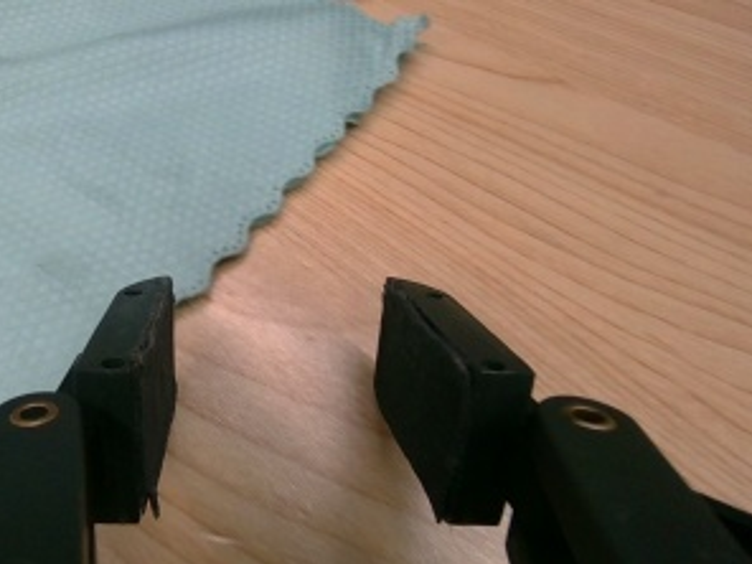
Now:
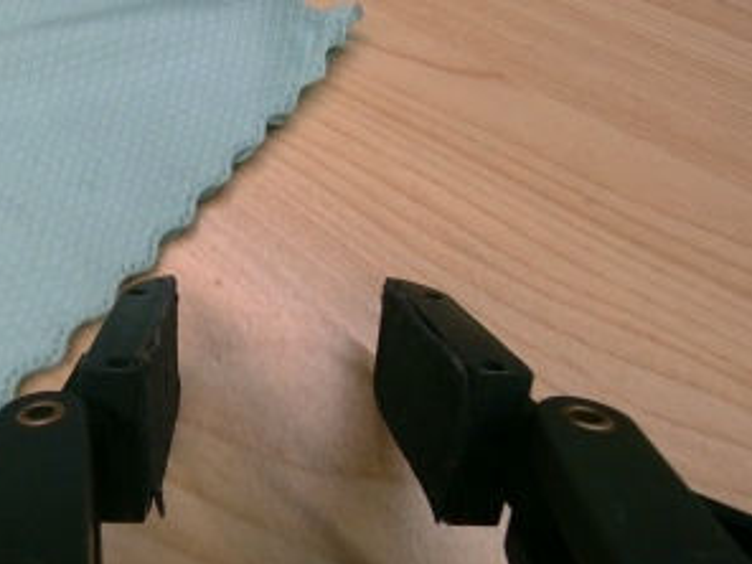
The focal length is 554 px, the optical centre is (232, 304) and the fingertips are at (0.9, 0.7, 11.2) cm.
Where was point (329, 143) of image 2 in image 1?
[402, 141]
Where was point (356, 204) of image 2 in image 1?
[433, 195]
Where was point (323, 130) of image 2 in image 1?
[396, 130]
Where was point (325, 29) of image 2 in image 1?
[393, 37]
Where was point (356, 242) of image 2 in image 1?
[438, 231]
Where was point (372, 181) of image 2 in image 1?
[447, 175]
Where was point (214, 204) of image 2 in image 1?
[297, 195]
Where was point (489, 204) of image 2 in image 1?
[563, 196]
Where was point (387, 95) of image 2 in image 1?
[454, 98]
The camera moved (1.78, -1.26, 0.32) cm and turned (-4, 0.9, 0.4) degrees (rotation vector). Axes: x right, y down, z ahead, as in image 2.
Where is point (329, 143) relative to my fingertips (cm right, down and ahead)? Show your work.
In image 1: (402, 141)
Lens distortion: small
With the camera's turn undone = (402, 141) rotated by (4, -0.9, -0.4) degrees = (395, 98)
Disparity in x = 395 - 329 = 66 px
Pixels from centre = 395 - 232 = 163 px
Depth = (focal length × move right - pixels from centre × move ahead) / disparity = (554 × 1.78 - 163 × 0.32) / 66 = (986.12 - 52.16) / 66 = 933.96 / 66 = 14.2 cm
Right of the camera = (x - centre x) × depth / focal length = (329 - 232) × 14.2 / 554 = 2.5 cm
Down from the camera = (y - centre y) × depth / focal length = (143 - 304) × 14.2 / 554 = -4.1 cm
Offset = (right, down, depth) - fingertips = (2.5, -4.1, 14.2) - (0.9, 0.7, 11.2) = (1.6, -4.8, 3.0) cm
Would closing now pinch that exact spot? no
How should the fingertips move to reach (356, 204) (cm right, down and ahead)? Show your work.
In image 1: (433, 195)
Lens distortion: small
With the camera's turn undone = (433, 195) rotated by (4, -0.9, -0.4) degrees = (426, 154)
Disparity in x = 426 - 356 = 70 px
Pixels from centre = 426 - 232 = 194 px
Depth = (focal length × move right - pixels from centre × move ahead) / disparity = (554 × 1.78 - 194 × 0.32) / 70 = (986.12 - 62.08) / 70 = 924.04 / 70 = 13.2 cm
Right of the camera = (x - centre x) × depth / focal length = (356 - 232) × 13.2 / 554 = 3.0 cm
Down from the camera = (y - centre y) × depth / focal length = (204 - 304) × 13.2 / 554 = -2.4 cm
Offset = (right, down, depth) - fingertips = (3.0, -2.4, 13.2) - (0.9, 0.7, 11.2) = (2.1, -3.1, 2.0) cm
Would closing now pinch that exact spot? no
